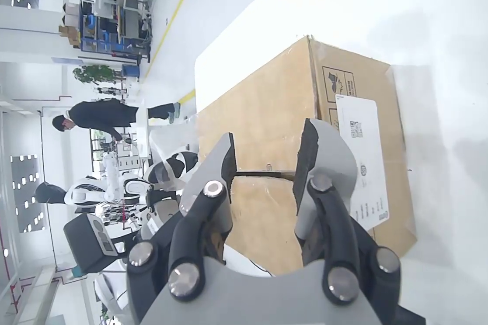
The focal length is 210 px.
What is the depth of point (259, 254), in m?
0.258
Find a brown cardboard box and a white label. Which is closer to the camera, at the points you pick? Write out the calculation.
Brown cardboard box: at (265, 111), depth ≈ 23.0 cm
White label: at (358, 126), depth ≈ 19.9 cm
Comparison: 19.9 < 23.0
Closer to the camera: white label
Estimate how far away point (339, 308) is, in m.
0.052
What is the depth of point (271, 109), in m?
0.221
